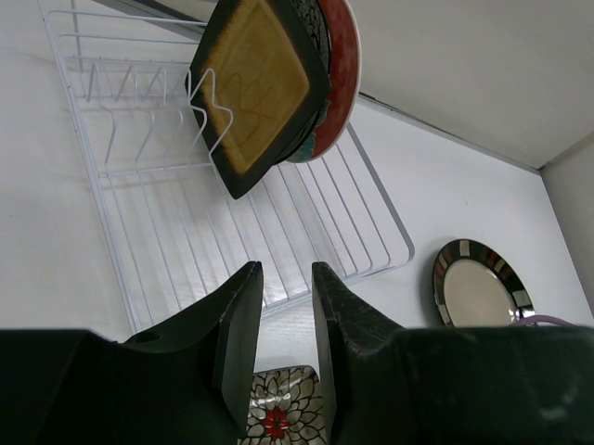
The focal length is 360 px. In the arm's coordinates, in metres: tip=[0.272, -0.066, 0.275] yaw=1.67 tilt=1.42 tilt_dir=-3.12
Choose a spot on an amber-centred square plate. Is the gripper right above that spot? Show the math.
Amber-centred square plate: at (271, 74)
Spot straight below the gripper: (183, 361)
Error right in the picture ~ 0.025 m
Error up in the picture ~ 0.254 m
Picture right, in the arm's axes = (cos(yaw), sin(yaw)) = (cos(1.67), sin(1.67)) = (-0.099, 0.995)
Picture up, in the arm's axes = (-sin(yaw), cos(yaw)) = (-0.995, -0.099)
Move = error right * picture right + error up * picture up = 0.025 * (-0.099, 0.995) + 0.254 * (-0.995, -0.099) = (-0.255, 0.000) m
Goal = tip + move = (0.272, -0.066) + (-0.255, 0.000) = (0.017, -0.066) m
Length of the move = sqrt((-0.255)**2 + 0.000**2) = 0.255 m
Lined up (within 0.02 m)? 0.255 >= 0.02, so no
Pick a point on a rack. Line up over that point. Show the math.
Rack: at (178, 235)
Spot straight below the gripper: (183, 361)
Error right in the picture ~ -0.024 m
Error up in the picture ~ 0.134 m
Picture right, in the arm's axes = (cos(yaw), sin(yaw)) = (cos(1.67), sin(1.67)) = (-0.099, 0.995)
Picture up, in the arm's axes = (-sin(yaw), cos(yaw)) = (-0.995, -0.099)
Move = error right * picture right + error up * picture up = -0.024 * (-0.099, 0.995) + 0.134 * (-0.995, -0.099) = (-0.131, -0.037) m
Goal = tip + move = (0.272, -0.066) + (-0.131, -0.037) = (0.141, -0.103) m
Length of the move = sqrt((-0.131)**2 + (-0.037)**2) = 0.136 m
Lined up already (within 0.02 m)? 0.136 >= 0.02, so no
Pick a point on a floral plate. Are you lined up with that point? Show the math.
Floral plate: at (285, 398)
Spot straight below the gripper: (183, 361)
Error right in the picture ~ 0.105 m
Error up in the picture ~ -0.031 m
Picture right, in the arm's axes = (cos(yaw), sin(yaw)) = (cos(1.67), sin(1.67)) = (-0.099, 0.995)
Picture up, in the arm's axes = (-sin(yaw), cos(yaw)) = (-0.995, -0.099)
Move = error right * picture right + error up * picture up = 0.105 * (-0.099, 0.995) + (-0.031) * (-0.995, -0.099) = (0.020, 0.108) m
Goal = tip + move = (0.272, -0.066) + (0.020, 0.108) = (0.292, 0.042) m
Length of the move = sqrt(0.020**2 + 0.108**2) = 0.110 m
Lined up (within 0.02 m)? 0.110 >= 0.02, so no
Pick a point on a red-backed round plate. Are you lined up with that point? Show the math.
Red-backed round plate: at (345, 59)
Spot straight below the gripper: (183, 361)
Error right in the picture ~ 0.088 m
Error up in the picture ~ 0.262 m
Picture right, in the arm's axes = (cos(yaw), sin(yaw)) = (cos(1.67), sin(1.67)) = (-0.099, 0.995)
Picture up, in the arm's axes = (-sin(yaw), cos(yaw)) = (-0.995, -0.099)
Move = error right * picture right + error up * picture up = 0.088 * (-0.099, 0.995) + 0.262 * (-0.995, -0.099) = (-0.269, 0.062) m
Goal = tip + move = (0.272, -0.066) + (-0.269, 0.062) = (0.003, -0.004) m
Length of the move = sqrt((-0.269)**2 + 0.062**2) = 0.276 m
Lined up (within 0.02 m)? 0.276 >= 0.02, so no
